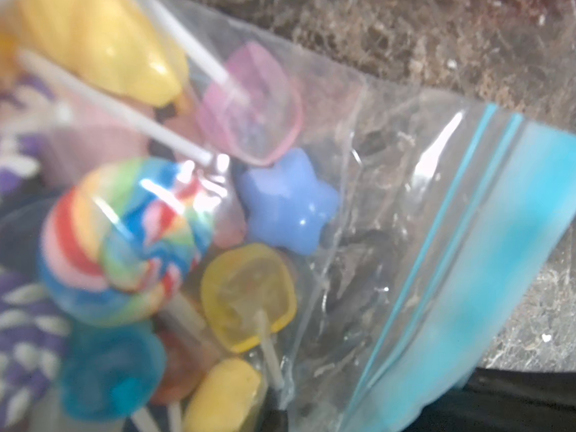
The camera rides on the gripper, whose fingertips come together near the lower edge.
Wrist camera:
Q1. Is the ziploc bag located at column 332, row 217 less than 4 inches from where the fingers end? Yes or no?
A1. Yes.

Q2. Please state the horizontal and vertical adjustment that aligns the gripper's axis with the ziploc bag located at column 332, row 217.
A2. 0.1 inches to the right / 2.0 inches up.

